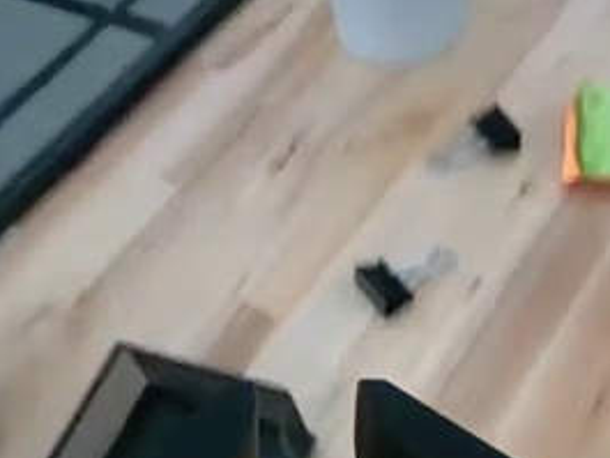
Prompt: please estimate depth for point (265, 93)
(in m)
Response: 0.573 m.

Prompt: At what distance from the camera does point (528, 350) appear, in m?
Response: 0.393 m.

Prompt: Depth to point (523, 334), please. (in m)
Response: 0.400 m.

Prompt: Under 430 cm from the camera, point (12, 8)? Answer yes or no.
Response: Yes.

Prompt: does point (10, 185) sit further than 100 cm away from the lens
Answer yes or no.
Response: No.

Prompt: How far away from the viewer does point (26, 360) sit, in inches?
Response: 17.6 in.

